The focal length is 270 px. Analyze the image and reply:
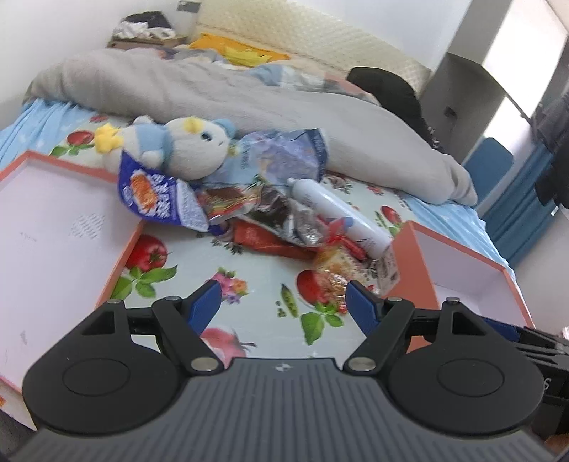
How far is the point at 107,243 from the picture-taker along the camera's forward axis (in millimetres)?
307

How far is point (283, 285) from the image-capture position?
382 mm

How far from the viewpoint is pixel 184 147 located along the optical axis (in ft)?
1.322

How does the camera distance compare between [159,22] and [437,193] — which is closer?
[437,193]

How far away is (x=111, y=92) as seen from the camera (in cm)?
49.1

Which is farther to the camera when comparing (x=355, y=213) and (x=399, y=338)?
(x=355, y=213)

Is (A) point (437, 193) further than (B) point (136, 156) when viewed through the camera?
Yes

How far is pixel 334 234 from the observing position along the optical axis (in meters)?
0.440

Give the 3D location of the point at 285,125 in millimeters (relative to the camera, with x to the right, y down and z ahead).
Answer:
(3, -239, 619)

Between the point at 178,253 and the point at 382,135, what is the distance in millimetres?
750

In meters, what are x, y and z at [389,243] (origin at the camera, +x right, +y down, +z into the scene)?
(0.195, 0.037, 0.468)

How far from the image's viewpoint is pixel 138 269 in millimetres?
305

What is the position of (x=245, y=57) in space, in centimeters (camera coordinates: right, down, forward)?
(-23.0, -98.7, 135.3)

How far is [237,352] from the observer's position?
0.279m

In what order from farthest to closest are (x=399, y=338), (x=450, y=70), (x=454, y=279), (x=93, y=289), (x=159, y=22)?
(x=450, y=70) > (x=159, y=22) > (x=454, y=279) > (x=93, y=289) > (x=399, y=338)

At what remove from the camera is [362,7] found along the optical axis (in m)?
1.415

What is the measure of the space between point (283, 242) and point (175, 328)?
1.150ft

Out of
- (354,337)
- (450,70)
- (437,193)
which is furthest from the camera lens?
(450,70)

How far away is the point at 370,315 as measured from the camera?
10.5cm

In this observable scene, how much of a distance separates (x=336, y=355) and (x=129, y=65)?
801 mm

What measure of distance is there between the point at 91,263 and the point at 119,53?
2.137 feet

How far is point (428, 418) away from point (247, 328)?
0.964 feet

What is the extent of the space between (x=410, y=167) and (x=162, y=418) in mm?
859
